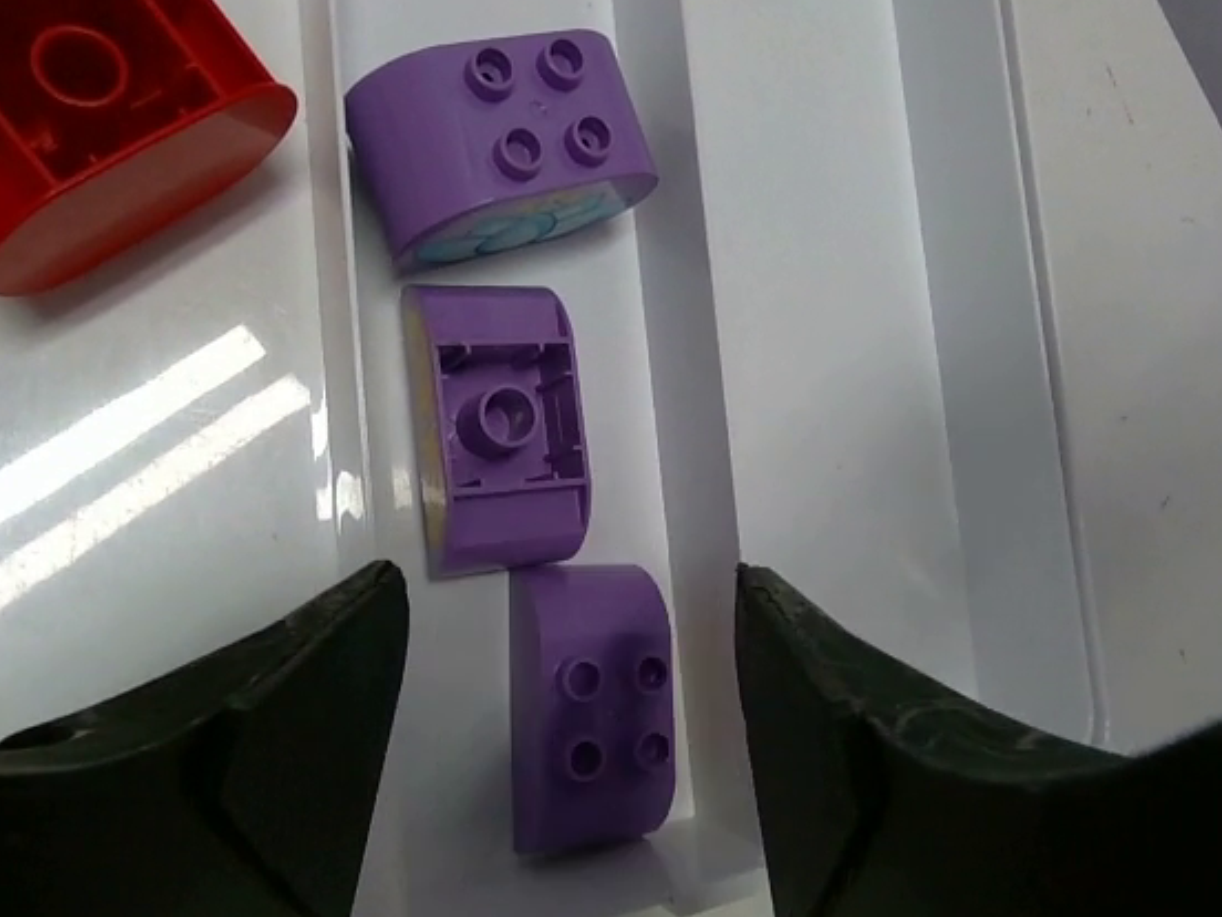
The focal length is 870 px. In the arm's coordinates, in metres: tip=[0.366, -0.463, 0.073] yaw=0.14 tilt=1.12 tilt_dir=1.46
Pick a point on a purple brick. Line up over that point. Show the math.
Purple brick: pixel (594, 683)
Where the gripper would land: (468, 597)
Error right in the image ≈ 0.023 m
Error up in the image ≈ -0.018 m
Image right, in the arm's axes = (cos(yaw), sin(yaw)) = (cos(0.14), sin(0.14)) = (0.990, 0.140)
Image up, in the arm's axes = (-sin(yaw), cos(yaw)) = (-0.140, 0.990)
Move = error right × image right + error up × image up = 0.023 × (0.990, 0.140) + (-0.018) × (-0.140, 0.990) = (0.025, -0.015) m
New position = tip + move = (0.366, -0.463) + (0.025, -0.015) = (0.391, -0.478) m
Distance to move = √(0.025² + (-0.015)²) = 0.029 m
Lined up to begin with (within 0.02 m)? 0.029 ≥ 0.02, so no
